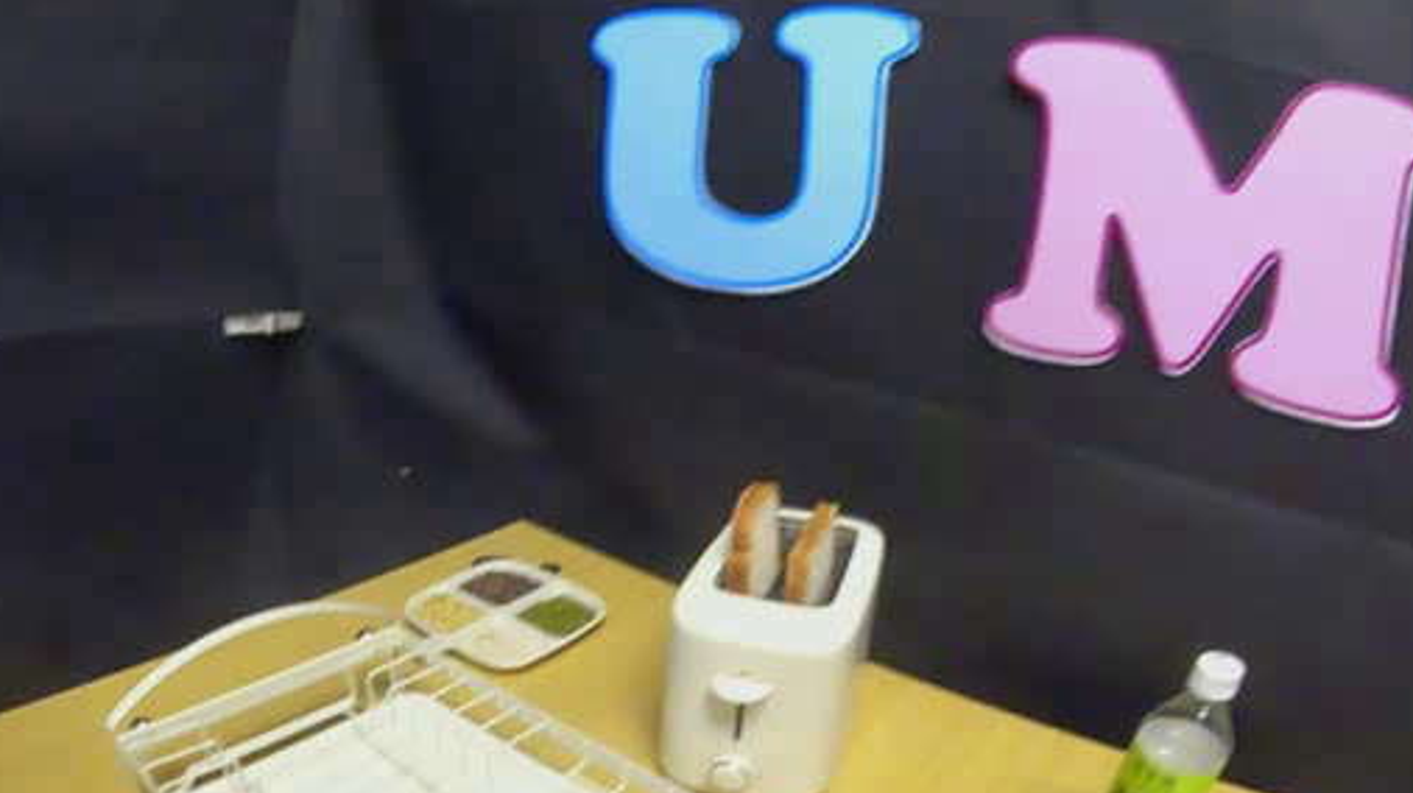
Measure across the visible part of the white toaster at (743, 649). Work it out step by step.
Physical size ≈ 11.7 cm
Endpoints: (670, 637), (855, 669)
Apparent size = sqrt((855 - 670)^2 + (669 - 637)^2) = 188 px
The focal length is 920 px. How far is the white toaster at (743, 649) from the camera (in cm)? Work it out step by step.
Distance from the camera = focal length * physical size / apparent size = 920 * 11.7 / 188 = 57.3 cm
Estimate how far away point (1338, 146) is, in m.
0.505
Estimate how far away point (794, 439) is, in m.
0.843
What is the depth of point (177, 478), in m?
1.018
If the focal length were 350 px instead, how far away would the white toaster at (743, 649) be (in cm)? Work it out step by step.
Distance from the camera = focal length * physical size / apparent size = 350 * 11.7 / 188 = 21.8 cm
